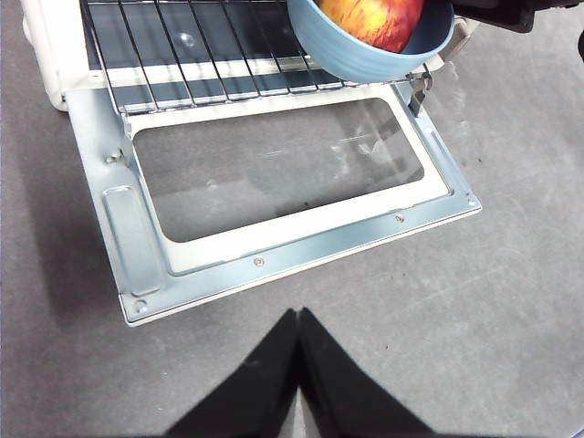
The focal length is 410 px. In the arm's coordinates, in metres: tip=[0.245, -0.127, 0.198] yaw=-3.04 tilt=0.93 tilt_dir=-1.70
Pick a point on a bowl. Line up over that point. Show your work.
Bowl: at (365, 56)
Where the gripper would land: (221, 400)
Gap right in the image: about 0.056 m
Gap up in the image: about 0.187 m
Image right, in the arm's axes = (cos(yaw), sin(yaw)) = (cos(-3.04), sin(-3.04)) = (-0.995, -0.101)
Image up, in the arm's axes = (-sin(yaw), cos(yaw)) = (0.101, -0.995)
Move = gap right * image right + gap up * image up = 0.056 * (-0.995, -0.101) + 0.187 * (0.101, -0.995) = (-0.037, -0.192) m
Goal = tip + move = (0.245, -0.127) + (-0.037, -0.192) = (0.208, -0.319) m
Length of the move = sqrt((-0.037)^2 + (-0.192)^2) = 0.196 m
Lined up before the move (within 0.02 m)? 0.196 >= 0.02, so no
